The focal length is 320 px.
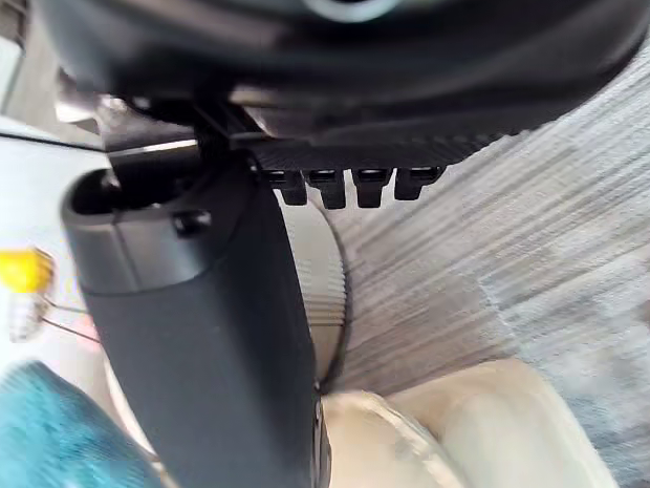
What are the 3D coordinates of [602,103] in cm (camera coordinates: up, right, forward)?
(22.9, 45.3, 50.0)

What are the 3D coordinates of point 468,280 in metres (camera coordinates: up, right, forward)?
(-0.066, 0.261, 0.568)

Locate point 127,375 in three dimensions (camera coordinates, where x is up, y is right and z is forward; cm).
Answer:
(-2.5, -3.7, 6.1)

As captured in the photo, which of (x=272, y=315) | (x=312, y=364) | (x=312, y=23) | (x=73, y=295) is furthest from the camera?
(x=73, y=295)

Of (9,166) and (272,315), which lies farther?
(9,166)

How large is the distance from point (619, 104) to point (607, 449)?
0.52 m

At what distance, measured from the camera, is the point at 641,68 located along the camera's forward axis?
0.48m

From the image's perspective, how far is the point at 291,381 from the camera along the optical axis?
0.07m

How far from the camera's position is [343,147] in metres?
0.07

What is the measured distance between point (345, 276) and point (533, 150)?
432 mm

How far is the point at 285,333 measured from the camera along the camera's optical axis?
7.1cm

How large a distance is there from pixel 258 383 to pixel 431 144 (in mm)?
61

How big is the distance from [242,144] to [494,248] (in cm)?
58.6

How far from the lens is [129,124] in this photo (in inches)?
2.05

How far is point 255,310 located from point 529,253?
1.907 ft

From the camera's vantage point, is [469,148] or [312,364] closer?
[469,148]

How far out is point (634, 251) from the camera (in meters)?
0.45

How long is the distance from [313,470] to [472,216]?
581mm

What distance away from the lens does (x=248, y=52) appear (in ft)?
0.14

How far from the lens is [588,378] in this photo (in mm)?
452

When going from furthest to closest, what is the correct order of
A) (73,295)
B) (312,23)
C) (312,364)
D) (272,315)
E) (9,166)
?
(9,166) > (73,295) > (312,364) > (272,315) > (312,23)

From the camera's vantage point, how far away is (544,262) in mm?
506
